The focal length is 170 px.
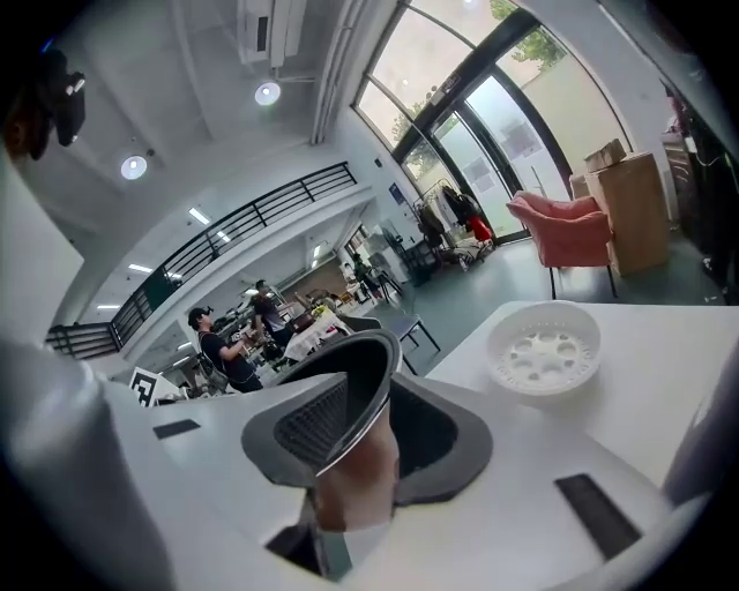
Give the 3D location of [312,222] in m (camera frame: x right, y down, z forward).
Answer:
(-1.287, -1.503, 3.714)

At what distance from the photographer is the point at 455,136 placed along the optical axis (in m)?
2.10

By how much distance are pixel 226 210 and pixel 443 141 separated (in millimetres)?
4730

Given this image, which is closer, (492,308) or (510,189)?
(492,308)

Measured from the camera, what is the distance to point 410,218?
369.2 centimetres

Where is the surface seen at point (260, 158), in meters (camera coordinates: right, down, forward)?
(-2.784, -3.325, 3.424)

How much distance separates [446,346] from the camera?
1.54m

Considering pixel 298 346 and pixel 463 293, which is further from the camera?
pixel 463 293

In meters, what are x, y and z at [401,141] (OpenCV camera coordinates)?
(0.633, -2.916, 2.829)

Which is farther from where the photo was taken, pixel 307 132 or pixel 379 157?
pixel 307 132

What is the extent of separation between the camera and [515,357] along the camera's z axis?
25.8 cm

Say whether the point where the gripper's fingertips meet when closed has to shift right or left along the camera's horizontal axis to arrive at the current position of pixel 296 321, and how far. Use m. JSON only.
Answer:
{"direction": "left", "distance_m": 0.960}

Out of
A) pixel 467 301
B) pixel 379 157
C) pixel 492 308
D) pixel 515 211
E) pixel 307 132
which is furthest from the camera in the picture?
pixel 307 132

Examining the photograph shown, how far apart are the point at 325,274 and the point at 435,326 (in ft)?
15.83

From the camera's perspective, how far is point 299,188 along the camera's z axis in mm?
3777

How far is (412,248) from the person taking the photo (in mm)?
3813

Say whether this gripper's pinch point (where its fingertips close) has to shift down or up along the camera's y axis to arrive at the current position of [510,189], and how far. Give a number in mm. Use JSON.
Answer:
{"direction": "up", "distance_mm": 1520}

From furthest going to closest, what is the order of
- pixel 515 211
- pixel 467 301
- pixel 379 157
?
pixel 379 157 → pixel 467 301 → pixel 515 211

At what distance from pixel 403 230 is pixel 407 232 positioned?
123 millimetres

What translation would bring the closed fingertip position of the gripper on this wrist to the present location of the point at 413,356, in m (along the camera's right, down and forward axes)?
(0.466, 0.642, 1.592)

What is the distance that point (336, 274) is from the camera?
6.05 metres

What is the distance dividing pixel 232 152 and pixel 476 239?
588.1 cm

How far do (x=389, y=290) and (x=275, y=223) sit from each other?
314.3cm

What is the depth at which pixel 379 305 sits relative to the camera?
4218 mm

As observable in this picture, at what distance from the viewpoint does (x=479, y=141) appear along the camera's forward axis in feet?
6.11

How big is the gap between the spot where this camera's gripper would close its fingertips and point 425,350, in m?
1.76

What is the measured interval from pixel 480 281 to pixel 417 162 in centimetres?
260.5
